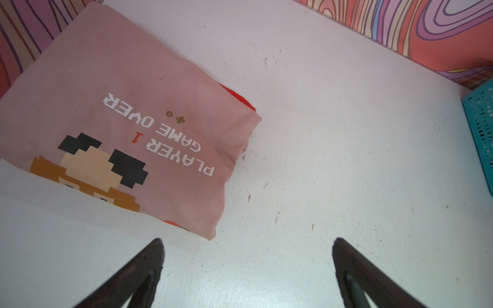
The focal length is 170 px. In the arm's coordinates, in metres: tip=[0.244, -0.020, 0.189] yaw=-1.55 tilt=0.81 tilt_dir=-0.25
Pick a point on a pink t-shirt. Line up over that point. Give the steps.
Pink t-shirt: pixel (120, 93)
Where the gripper would land: (218, 229)
Error right in the image ≈ -0.120 m
Error up in the image ≈ 0.140 m
Image right, in the arm's axes = (cos(yaw), sin(yaw)) = (cos(-1.55), sin(-1.55)) = (0.021, -1.000)
Image up, in the arm's axes = (-sin(yaw), cos(yaw)) = (1.000, 0.021)
Move = error right × image right + error up × image up = -0.120 × (0.021, -1.000) + 0.140 × (1.000, 0.021) = (0.137, 0.123) m
Goal = tip + move = (0.244, -0.020) + (0.137, 0.123) = (0.381, 0.103) m
Distance to move = √(0.137² + 0.123²) = 0.184 m
Lined up before moving (within 0.02 m)? 0.184 ≥ 0.02, so no
